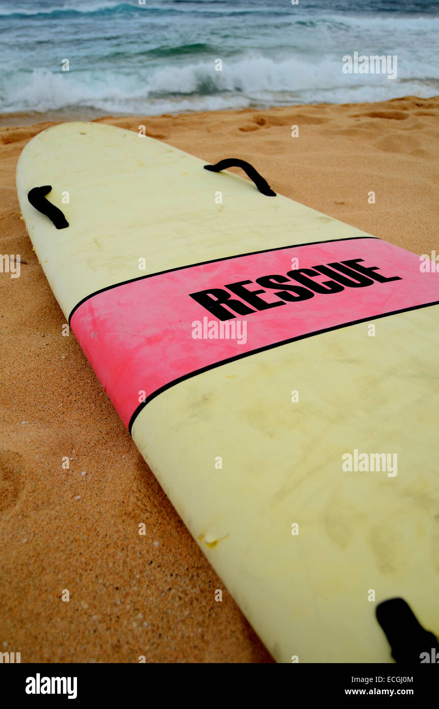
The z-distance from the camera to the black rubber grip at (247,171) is 1.3 m.
